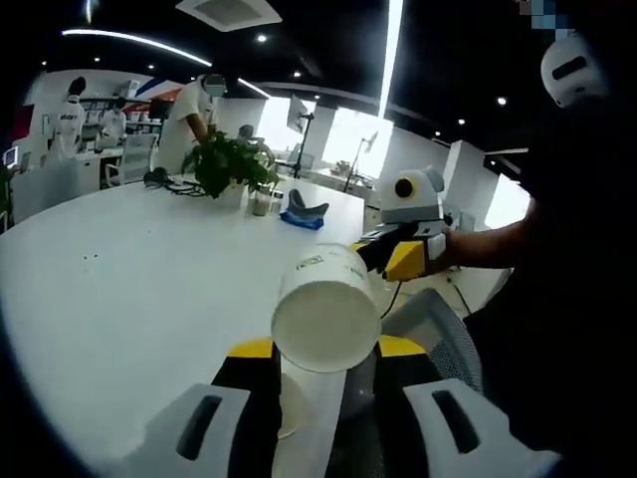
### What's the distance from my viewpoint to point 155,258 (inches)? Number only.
14.8

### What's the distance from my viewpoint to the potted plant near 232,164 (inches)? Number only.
26.3

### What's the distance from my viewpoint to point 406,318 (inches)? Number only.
11.9

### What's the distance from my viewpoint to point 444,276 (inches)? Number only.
110.7

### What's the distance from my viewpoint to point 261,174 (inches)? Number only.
29.5

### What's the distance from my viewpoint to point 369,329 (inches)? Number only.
3.3

